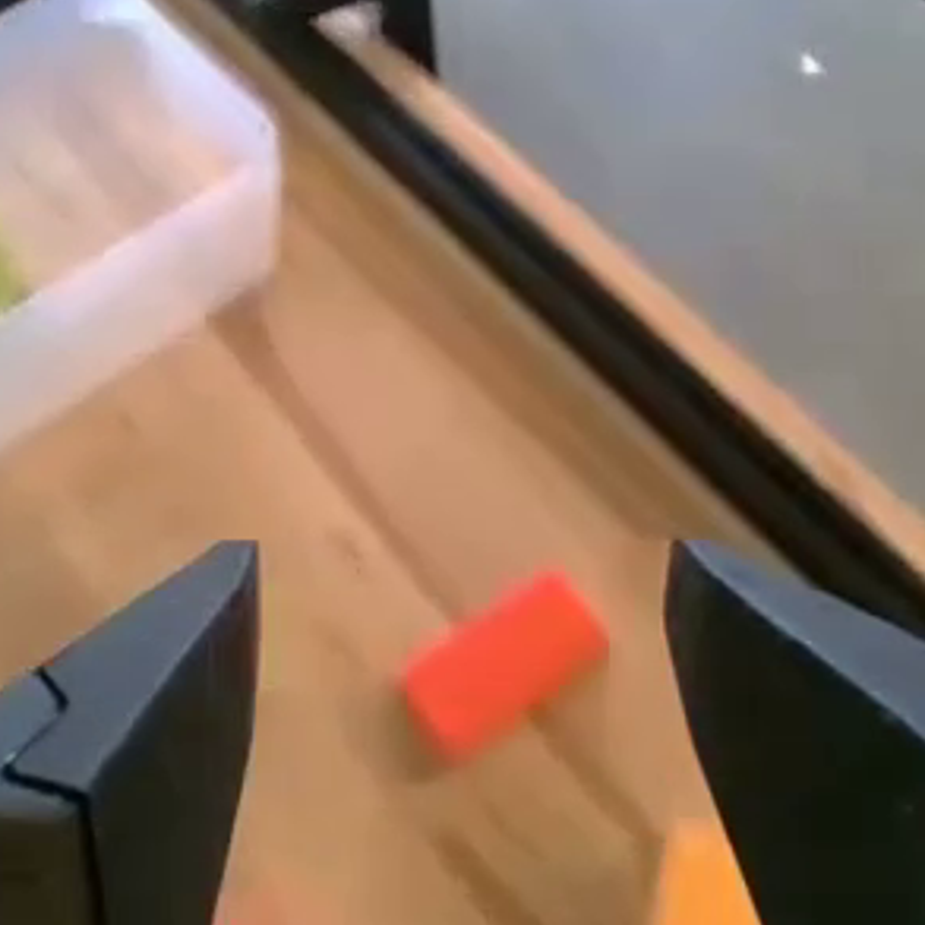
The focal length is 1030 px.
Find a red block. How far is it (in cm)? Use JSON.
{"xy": [528, 642], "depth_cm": 30.7}
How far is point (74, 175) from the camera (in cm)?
43.0
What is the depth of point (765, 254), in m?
1.420
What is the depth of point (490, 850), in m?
0.293
